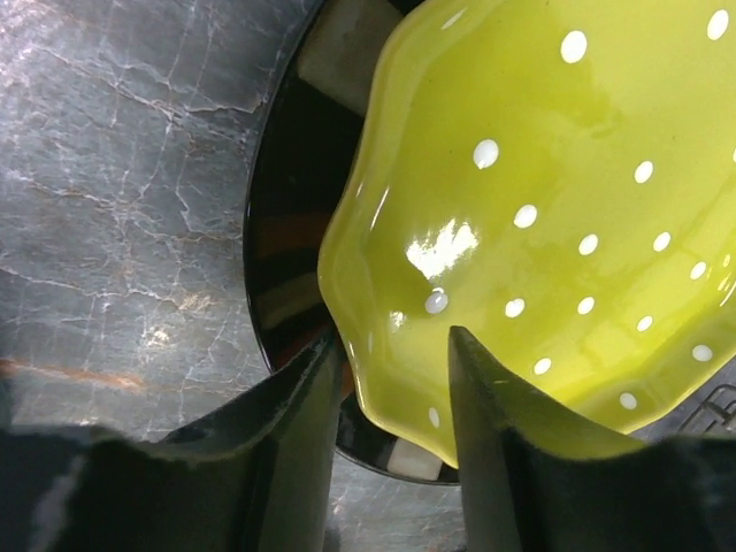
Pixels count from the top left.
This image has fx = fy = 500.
Input: Give the depth of the point at (190, 54) relative to the camera.
Output: ~12.4 centimetres
Input: Checking: how far is the point at (681, 174) from my camera right now?
Output: ~16.2 centimetres
Input: When you look at this picture and think about how far things are from the camera, which would you say is nearer, the point at (522, 326) or the point at (354, 117)?
Output: the point at (354, 117)
Input: Find the depth of the point at (646, 198).
Output: ~16.2 centimetres
Input: What distance is the point at (142, 307) from the camera at?
Output: ~15.0 centimetres
Input: For the log: distance between the point at (354, 117) and the point at (142, 307)?
Output: ~8.4 centimetres
Input: distance camera the point at (506, 101)
Output: ~13.1 centimetres
Input: I'm wondering how far the point at (506, 101) is from the point at (646, 198).
Output: ~6.9 centimetres
